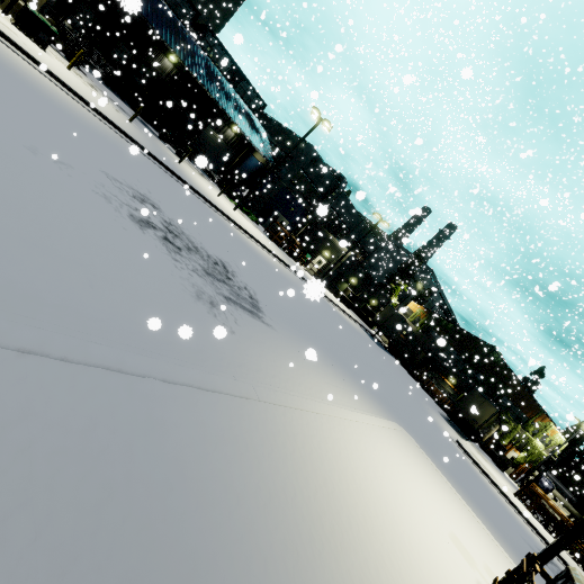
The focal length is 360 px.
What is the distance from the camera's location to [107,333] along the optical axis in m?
4.78

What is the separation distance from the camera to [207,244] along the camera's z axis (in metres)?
13.3

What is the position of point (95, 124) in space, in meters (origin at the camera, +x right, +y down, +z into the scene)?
(-7.93, -6.77, 13.91)

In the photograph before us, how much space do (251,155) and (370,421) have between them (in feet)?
126

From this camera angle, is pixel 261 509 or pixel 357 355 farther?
pixel 357 355

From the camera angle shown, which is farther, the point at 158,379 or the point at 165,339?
the point at 165,339

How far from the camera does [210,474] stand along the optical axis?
13.1 ft

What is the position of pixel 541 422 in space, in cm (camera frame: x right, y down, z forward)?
(2927, 1516, 4402)

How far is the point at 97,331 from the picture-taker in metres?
4.66

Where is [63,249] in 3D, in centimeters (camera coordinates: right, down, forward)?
(-353, -67, 546)

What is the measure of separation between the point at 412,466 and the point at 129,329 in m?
9.47

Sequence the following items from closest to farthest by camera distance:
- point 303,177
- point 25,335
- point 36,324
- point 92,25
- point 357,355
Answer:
point 25,335 → point 36,324 → point 357,355 → point 92,25 → point 303,177

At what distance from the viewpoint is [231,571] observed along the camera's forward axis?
3.30m

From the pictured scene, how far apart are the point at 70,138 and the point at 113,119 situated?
7691 mm

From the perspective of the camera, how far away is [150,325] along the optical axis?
178 inches

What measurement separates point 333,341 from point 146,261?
42.7ft

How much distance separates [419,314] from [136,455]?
55.8m

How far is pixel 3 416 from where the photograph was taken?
2674 millimetres

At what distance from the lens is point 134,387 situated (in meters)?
4.01

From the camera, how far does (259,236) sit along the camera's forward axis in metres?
27.9

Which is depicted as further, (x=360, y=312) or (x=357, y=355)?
(x=360, y=312)

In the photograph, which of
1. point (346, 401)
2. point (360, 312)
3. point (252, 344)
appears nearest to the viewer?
point (252, 344)

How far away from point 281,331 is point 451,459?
1385cm
